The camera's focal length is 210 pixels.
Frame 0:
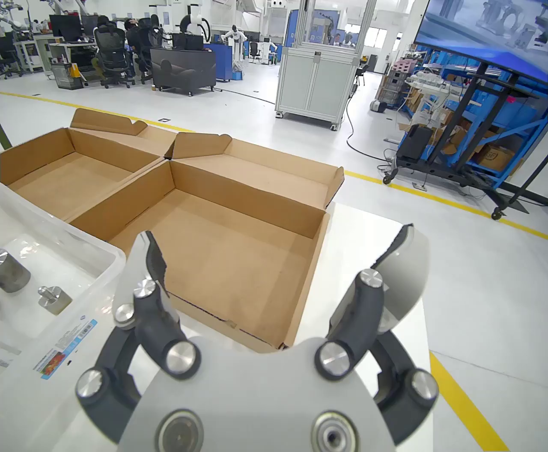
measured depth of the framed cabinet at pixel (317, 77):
8.5 feet.
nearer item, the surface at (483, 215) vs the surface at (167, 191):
The surface at (167, 191).
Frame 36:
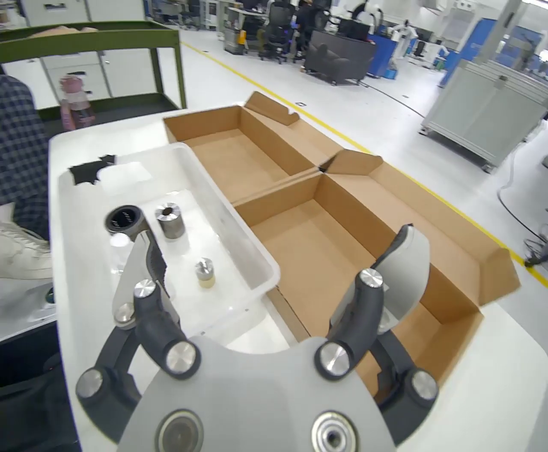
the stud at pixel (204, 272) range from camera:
0.9 feet.
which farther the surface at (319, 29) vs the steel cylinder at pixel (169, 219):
The surface at (319, 29).
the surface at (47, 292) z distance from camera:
1.6 feet.
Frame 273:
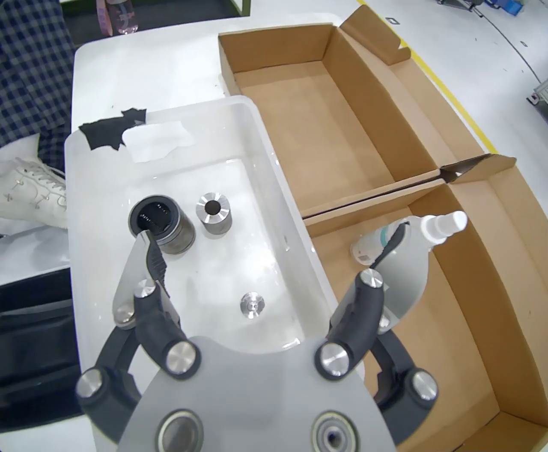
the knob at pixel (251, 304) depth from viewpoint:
0.7 feet.
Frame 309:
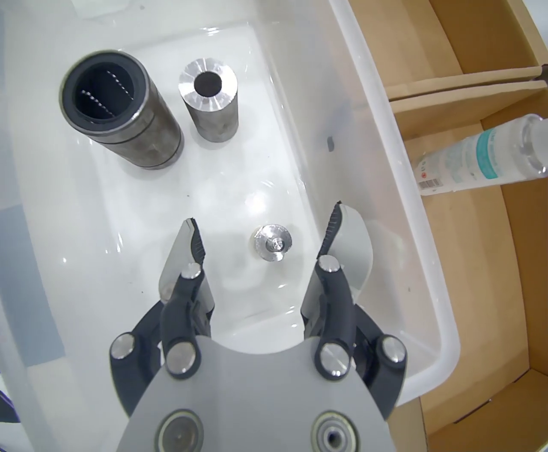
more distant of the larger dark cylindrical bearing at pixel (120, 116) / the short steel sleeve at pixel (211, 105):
The short steel sleeve.
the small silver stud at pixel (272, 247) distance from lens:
0.4 feet.
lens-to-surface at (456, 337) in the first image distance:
2.9 feet.
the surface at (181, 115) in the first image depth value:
8.7 feet.
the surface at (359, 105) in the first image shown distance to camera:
13.8 feet.
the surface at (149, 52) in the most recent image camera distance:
0.6 feet.
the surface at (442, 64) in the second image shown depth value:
17.4 feet.
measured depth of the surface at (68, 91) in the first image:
10.3 feet.
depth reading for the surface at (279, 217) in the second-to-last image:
0.7 feet.
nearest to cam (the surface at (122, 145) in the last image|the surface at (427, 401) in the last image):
The surface at (122, 145) in the last image.
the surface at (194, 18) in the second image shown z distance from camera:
15.0 feet.
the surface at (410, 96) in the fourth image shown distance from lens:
0.4 feet.
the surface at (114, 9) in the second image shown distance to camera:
4.0 feet.
